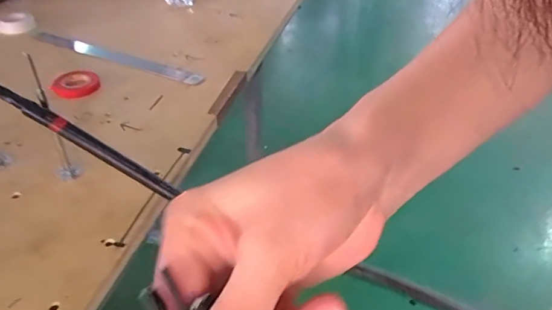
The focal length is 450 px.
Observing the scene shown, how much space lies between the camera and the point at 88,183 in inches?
17.54

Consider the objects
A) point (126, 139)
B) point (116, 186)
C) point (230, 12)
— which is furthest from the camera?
point (230, 12)

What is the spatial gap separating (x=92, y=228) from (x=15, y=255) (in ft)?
0.20

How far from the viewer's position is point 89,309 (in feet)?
1.13

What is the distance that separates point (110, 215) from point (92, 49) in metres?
0.40

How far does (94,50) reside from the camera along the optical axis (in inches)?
28.13

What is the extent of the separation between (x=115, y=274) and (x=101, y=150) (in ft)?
0.36

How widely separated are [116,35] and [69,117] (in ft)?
1.69

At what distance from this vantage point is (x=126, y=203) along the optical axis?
429mm

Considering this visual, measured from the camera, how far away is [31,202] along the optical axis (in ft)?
1.40

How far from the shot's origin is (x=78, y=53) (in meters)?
0.74

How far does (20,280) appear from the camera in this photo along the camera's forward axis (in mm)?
358

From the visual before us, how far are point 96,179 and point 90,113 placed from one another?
14.9cm

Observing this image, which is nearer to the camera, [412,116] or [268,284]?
[268,284]

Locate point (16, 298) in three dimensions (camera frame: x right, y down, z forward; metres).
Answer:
(-0.197, 0.109, 0.344)

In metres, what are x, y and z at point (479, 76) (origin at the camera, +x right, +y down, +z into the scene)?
(0.107, -0.041, 0.238)

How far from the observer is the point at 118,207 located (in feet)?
1.39

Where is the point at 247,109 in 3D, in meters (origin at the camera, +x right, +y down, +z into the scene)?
(-0.053, -0.084, 0.830)

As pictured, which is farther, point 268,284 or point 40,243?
point 40,243

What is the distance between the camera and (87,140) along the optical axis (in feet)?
1.32

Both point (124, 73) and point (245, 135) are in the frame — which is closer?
point (124, 73)

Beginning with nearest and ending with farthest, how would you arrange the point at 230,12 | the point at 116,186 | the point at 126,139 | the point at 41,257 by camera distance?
the point at 41,257 < the point at 116,186 < the point at 126,139 < the point at 230,12

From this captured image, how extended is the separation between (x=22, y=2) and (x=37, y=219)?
0.73 meters
